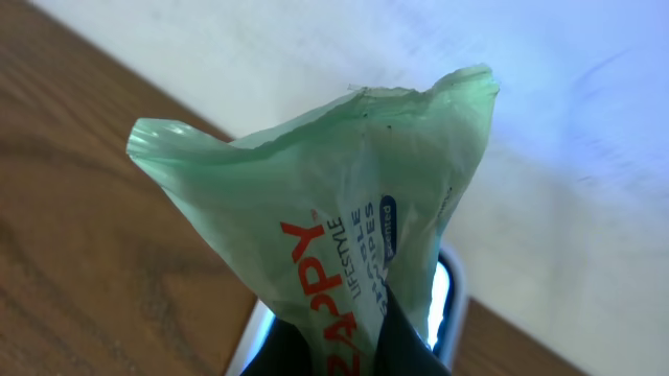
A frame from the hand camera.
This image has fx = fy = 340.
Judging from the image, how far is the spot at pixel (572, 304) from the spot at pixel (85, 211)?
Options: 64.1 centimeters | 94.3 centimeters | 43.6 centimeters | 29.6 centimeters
29.6 centimeters

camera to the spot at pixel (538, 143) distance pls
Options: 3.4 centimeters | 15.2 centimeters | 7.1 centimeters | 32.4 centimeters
15.2 centimeters

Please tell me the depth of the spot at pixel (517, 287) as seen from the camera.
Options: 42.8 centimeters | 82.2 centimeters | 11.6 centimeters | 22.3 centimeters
22.3 centimeters

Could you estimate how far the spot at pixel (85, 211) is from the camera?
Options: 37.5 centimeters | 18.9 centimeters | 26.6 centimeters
18.9 centimeters

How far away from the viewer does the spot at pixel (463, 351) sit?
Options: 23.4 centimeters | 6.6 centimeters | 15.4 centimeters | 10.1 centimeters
23.4 centimeters

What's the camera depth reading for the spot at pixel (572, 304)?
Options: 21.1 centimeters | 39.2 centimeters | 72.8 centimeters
21.1 centimeters

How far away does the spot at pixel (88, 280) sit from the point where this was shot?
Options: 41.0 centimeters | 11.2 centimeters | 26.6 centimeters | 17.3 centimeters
17.3 centimeters

